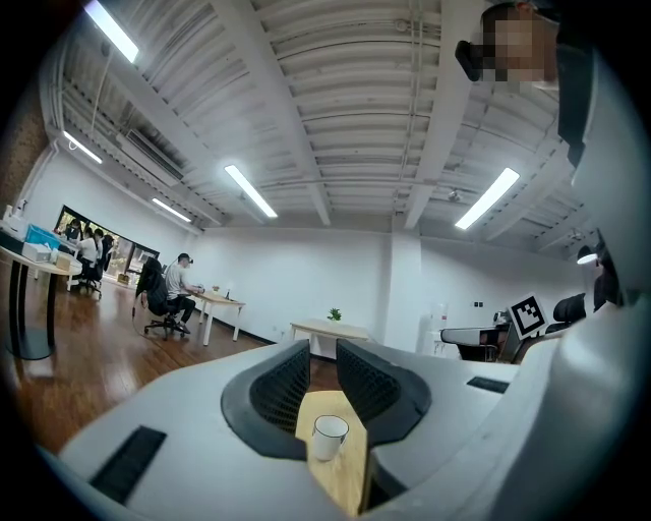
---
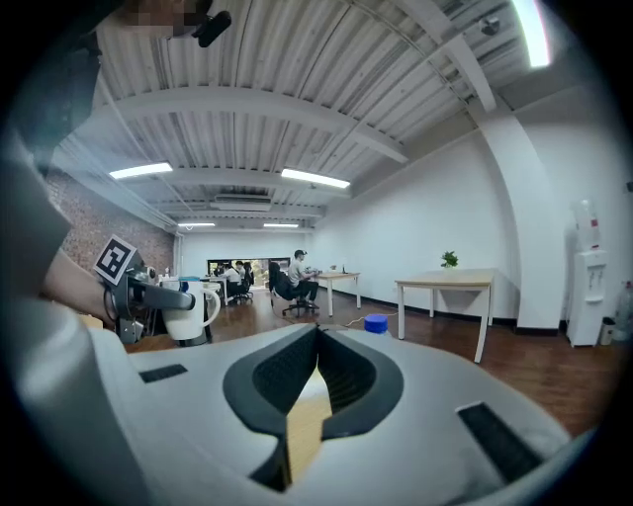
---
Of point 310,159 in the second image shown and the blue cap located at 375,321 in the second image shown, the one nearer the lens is the blue cap located at 375,321 in the second image shown.
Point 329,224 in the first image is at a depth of 3.08 m.
